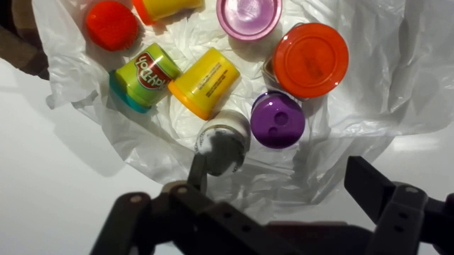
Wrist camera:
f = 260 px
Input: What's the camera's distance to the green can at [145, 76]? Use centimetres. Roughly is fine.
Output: 24 cm
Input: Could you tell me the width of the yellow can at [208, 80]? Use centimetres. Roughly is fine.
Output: 4 cm
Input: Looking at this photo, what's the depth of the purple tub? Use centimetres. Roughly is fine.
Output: 22 cm
